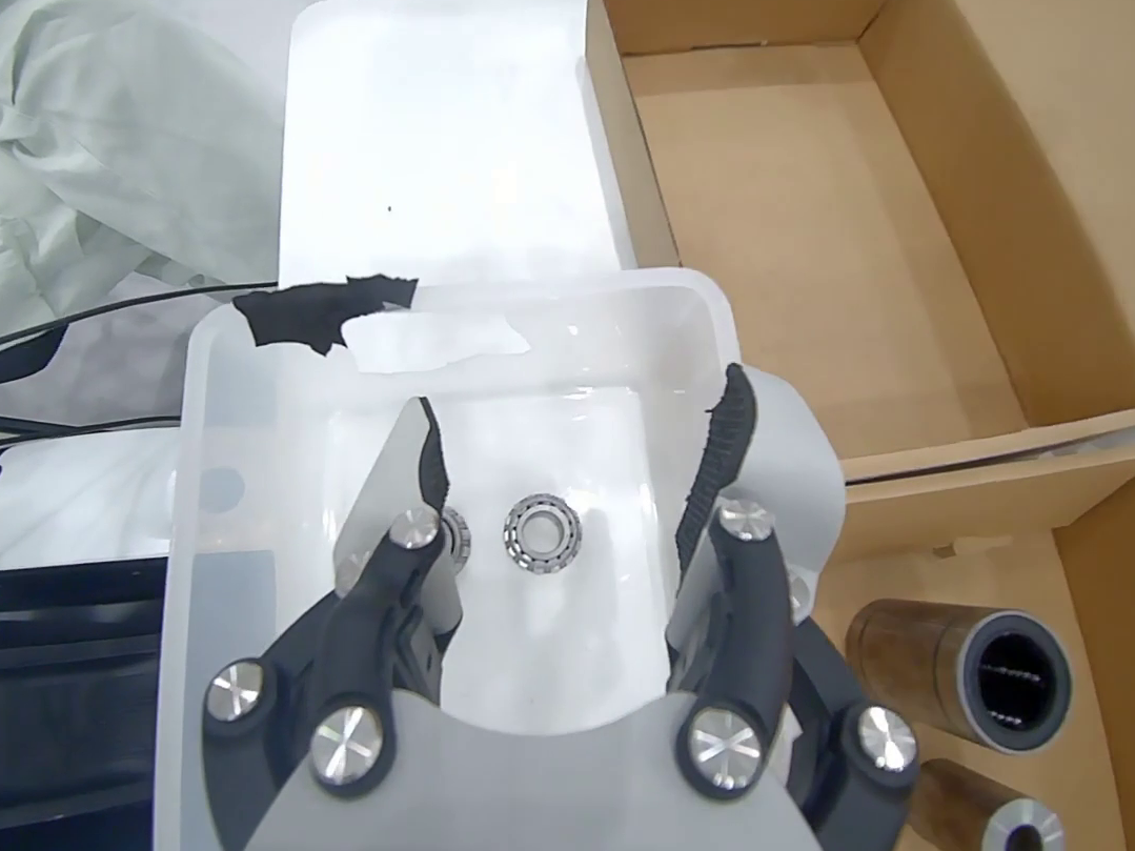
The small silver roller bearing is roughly 0.04 metres across.
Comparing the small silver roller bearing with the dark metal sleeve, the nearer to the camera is the dark metal sleeve.
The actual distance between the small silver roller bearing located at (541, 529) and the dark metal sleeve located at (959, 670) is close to 0.18 metres.
